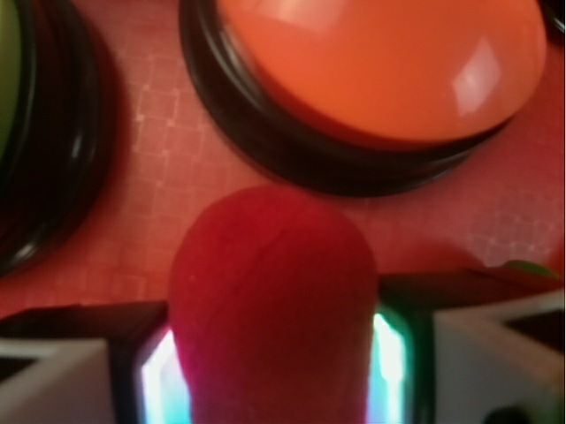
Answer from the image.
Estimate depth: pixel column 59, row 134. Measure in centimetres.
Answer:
5.8
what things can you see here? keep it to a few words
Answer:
orange dome button, red rounded object, part of a green and black object, gripper fingers
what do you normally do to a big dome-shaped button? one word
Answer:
press
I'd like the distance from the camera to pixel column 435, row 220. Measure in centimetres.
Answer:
8.3
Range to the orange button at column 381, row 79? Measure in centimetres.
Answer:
4.5
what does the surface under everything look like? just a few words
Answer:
reddish, with a faint grid pattern
